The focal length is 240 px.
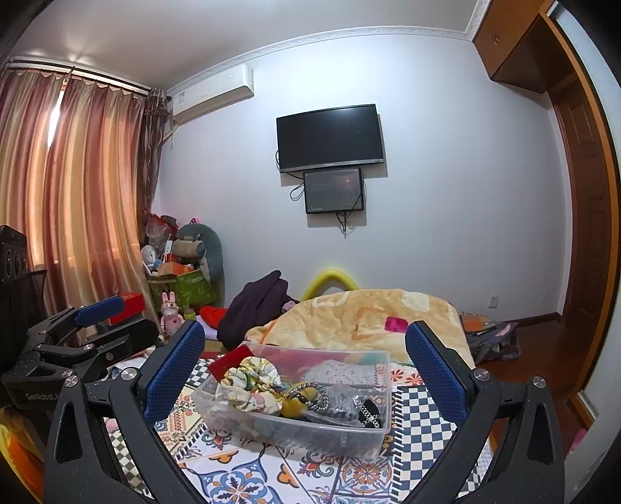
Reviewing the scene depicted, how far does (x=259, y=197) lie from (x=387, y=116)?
1132mm

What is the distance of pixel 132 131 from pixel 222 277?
1639mm

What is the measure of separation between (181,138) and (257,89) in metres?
0.872

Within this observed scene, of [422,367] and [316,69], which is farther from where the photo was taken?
[316,69]

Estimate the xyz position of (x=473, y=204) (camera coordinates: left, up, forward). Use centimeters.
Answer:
(-119.1, 36.9, 134.7)

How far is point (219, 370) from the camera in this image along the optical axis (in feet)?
0.910

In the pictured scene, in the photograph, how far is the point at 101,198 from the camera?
51.92 inches

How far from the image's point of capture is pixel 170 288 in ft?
5.102

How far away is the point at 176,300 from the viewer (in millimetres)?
1537

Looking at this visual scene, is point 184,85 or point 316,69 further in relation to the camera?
point 184,85

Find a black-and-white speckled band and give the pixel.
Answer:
(311,396)

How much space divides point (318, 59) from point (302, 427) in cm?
214.5

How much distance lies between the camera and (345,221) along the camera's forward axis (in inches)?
64.14

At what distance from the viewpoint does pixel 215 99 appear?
161.2cm

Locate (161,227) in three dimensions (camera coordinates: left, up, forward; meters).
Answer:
(1.254, 0.260, 1.844)

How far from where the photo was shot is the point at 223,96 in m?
1.591

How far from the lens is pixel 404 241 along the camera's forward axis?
1539 mm

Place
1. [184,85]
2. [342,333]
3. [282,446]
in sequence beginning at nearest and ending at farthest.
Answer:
[282,446] < [342,333] < [184,85]
